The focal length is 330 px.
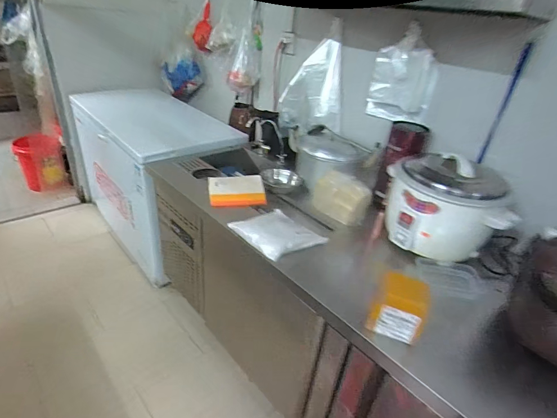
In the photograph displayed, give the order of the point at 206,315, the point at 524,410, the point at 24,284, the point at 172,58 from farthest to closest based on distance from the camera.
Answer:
1. the point at 172,58
2. the point at 24,284
3. the point at 206,315
4. the point at 524,410

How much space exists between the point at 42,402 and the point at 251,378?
85.8cm

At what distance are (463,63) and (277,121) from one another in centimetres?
76.3

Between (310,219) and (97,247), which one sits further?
(97,247)

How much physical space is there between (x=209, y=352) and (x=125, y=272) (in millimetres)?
763

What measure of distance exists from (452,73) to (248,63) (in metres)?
1.098

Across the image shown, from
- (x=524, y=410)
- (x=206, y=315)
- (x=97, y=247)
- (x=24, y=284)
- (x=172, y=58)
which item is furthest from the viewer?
(x=172, y=58)

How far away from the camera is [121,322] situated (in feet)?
5.602

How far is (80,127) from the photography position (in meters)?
2.395

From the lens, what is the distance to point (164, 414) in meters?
1.352

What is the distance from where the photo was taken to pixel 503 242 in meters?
1.091

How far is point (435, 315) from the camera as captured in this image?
1087 millimetres

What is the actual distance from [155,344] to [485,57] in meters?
1.797

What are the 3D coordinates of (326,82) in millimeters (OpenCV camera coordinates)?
(218, -572, 1498)

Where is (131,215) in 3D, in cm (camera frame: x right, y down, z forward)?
(-81.6, 3.6, 184.1)

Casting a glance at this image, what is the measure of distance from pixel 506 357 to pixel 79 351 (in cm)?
169.1

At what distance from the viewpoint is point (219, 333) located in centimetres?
145.9

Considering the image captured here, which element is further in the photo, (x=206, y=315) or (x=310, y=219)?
(x=206, y=315)

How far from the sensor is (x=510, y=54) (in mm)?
1000

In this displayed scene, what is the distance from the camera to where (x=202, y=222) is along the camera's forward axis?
1297mm

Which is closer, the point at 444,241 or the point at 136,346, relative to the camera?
the point at 444,241

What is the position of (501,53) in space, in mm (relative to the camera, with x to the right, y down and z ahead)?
(689, -479, 1021)

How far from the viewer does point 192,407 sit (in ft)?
4.518
